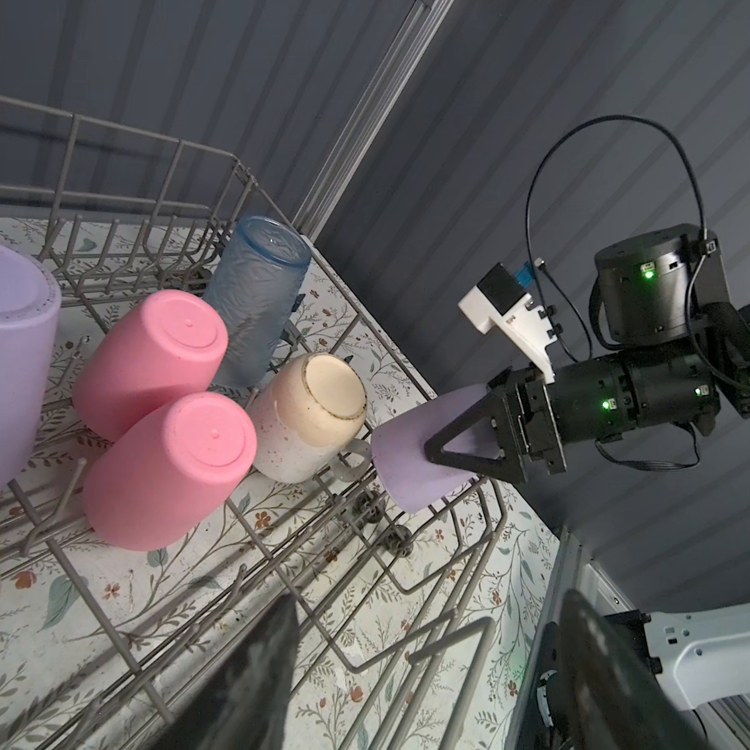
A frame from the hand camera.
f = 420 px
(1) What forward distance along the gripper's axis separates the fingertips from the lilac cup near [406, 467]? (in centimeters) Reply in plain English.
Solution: The approach depth from the fingertips to the lilac cup near [406, 467] is about 20.9 centimetres.
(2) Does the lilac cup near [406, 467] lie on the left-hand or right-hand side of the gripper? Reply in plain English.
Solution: Aligning the TCP with the lilac cup near [406, 467] requires a shift to the left.
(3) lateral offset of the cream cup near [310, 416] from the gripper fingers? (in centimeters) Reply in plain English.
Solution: The side-to-side move that centers the gripper on the cream cup near [310, 416] is 9.3 centimetres to the left.
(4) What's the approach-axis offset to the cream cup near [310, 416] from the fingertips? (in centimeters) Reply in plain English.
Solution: The approach-axis offset between the TCP and the cream cup near [310, 416] is 23.6 centimetres.
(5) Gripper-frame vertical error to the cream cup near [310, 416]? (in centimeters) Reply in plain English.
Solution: In the gripper frame, the vertical correction needed to align with the cream cup near [310, 416] is 9.6 centimetres down.
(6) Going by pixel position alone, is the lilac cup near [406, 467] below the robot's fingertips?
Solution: No.
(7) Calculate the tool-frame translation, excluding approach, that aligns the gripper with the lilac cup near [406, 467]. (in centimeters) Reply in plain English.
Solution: The sideways and vertical offset from the gripper's axis to the lilac cup near [406, 467] is 1.4 centimetres to the left and 12.5 centimetres down.
